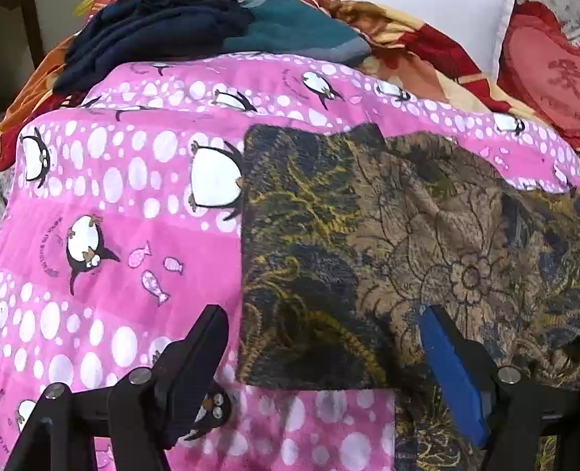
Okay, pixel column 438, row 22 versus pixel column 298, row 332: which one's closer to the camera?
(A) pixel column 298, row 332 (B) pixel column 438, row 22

A

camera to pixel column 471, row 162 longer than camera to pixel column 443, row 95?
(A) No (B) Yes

A

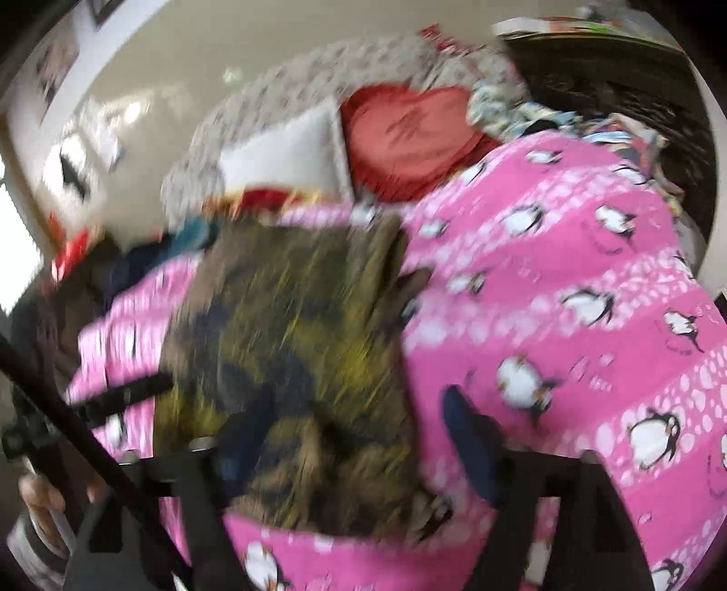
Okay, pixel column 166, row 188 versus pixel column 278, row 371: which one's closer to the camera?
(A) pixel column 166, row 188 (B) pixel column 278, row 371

B

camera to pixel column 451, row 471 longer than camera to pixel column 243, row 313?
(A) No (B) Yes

A

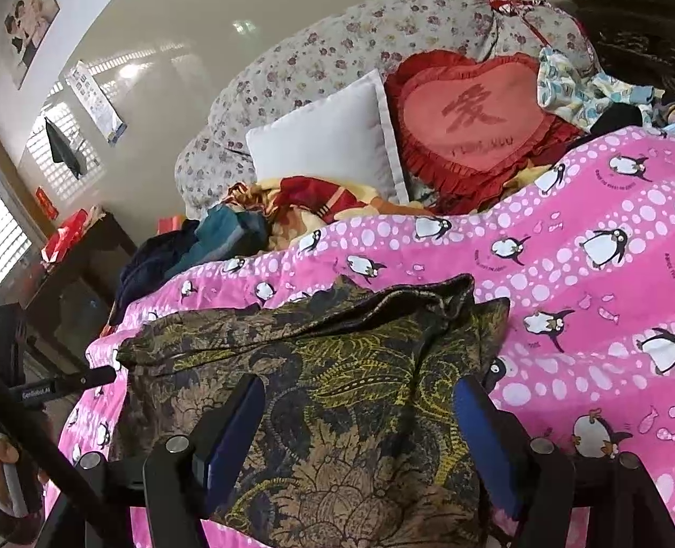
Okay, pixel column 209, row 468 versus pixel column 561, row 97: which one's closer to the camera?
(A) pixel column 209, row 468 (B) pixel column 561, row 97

A

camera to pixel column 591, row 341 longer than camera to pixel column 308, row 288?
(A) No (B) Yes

A

